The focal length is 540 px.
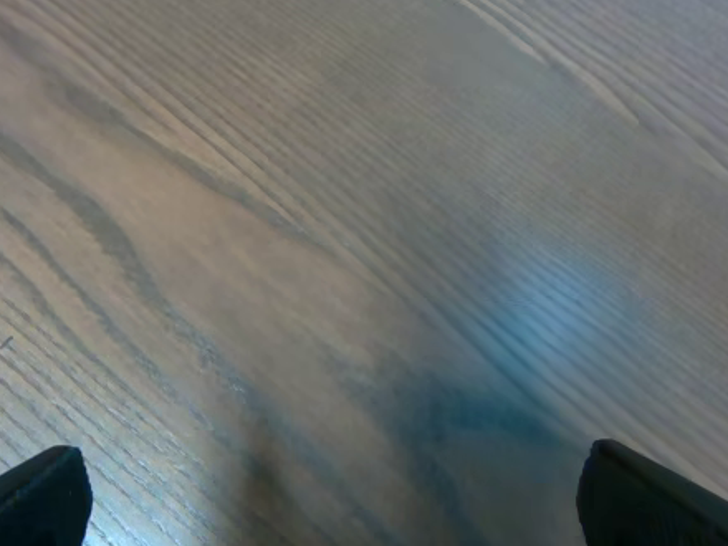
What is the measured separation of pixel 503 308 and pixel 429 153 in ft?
0.280

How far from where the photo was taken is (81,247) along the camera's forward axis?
0.690 ft

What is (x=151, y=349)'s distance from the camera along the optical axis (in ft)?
0.652

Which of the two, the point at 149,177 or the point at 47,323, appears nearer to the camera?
the point at 47,323

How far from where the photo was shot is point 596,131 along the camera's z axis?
0.298 meters

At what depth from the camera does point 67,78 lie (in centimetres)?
24.5

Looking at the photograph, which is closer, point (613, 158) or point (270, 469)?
point (270, 469)

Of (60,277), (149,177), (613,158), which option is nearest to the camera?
(60,277)

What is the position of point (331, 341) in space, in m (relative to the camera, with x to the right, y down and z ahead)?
(-0.013, 0.028, 0.215)

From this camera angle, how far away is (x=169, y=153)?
23.9cm

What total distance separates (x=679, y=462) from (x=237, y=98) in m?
0.251

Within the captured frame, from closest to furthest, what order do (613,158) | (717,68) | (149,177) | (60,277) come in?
(60,277)
(149,177)
(613,158)
(717,68)

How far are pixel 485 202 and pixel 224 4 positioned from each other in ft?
0.577

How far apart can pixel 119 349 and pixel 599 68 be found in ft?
0.984

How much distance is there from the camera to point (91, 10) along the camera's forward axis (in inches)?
10.49

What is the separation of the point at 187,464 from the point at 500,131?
218 millimetres

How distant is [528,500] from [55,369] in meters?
0.182

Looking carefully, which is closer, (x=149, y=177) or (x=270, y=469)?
(x=270, y=469)

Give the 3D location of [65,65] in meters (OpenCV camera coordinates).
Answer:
(-0.144, -0.100, 0.248)

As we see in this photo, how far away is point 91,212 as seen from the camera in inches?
8.57

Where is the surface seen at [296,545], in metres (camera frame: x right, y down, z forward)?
(-0.023, 0.093, 0.180)

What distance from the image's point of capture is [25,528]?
7.5cm

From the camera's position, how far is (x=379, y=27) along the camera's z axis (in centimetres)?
30.2
